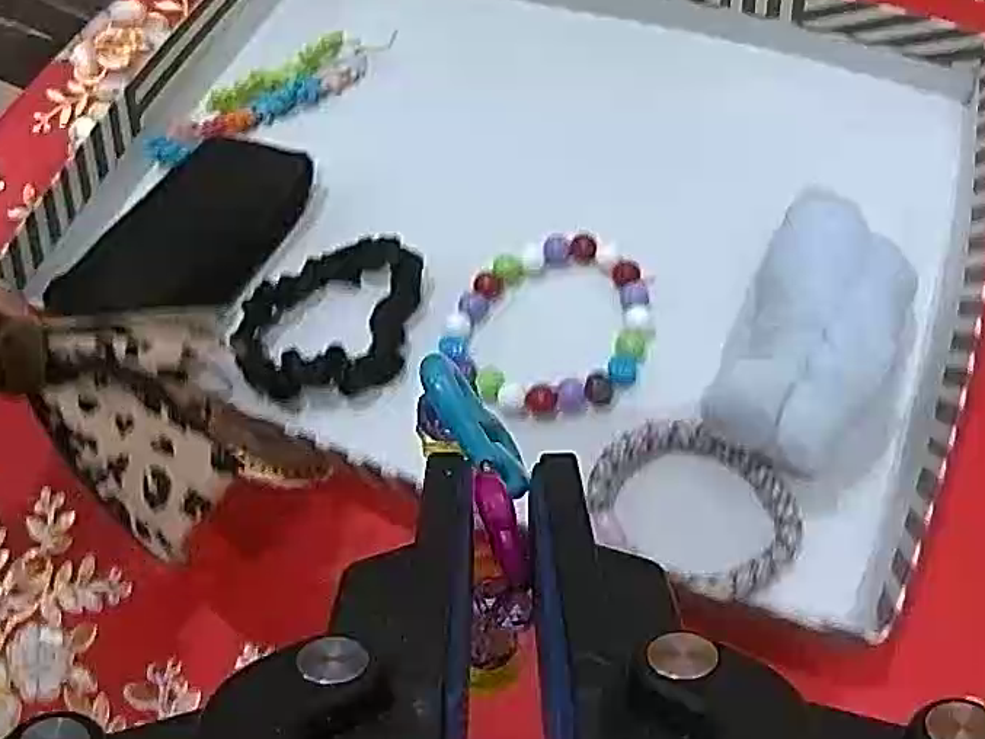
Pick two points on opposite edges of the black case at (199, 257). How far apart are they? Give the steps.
True span ≈ 5.0 cm
Edges: (142, 197), (237, 297)
Span in pixels = sqrt((237 - 142)^2 + (297 - 197)^2) = 138 px
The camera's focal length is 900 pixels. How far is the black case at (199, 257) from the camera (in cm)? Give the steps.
Distance = focal length * true span / span in pixels = 900 * 5.0 / 138 = 32.6 cm
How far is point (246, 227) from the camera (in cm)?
31.5
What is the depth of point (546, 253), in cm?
30.6
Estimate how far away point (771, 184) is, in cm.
31.2
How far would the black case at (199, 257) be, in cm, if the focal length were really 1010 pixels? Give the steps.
Distance = focal length * true span / span in pixels = 1010 * 5.0 / 138 = 36.6 cm
